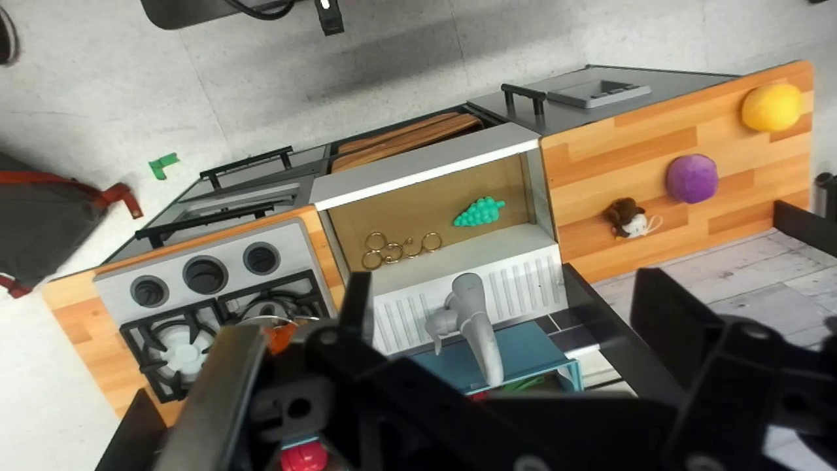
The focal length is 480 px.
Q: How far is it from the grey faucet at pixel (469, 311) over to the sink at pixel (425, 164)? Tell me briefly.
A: Close to 25.5 centimetres.
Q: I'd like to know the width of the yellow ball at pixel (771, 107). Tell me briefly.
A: Just about 8.5 centimetres.
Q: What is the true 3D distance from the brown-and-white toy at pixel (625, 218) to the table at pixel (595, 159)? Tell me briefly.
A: Somewhere around 9.1 centimetres.
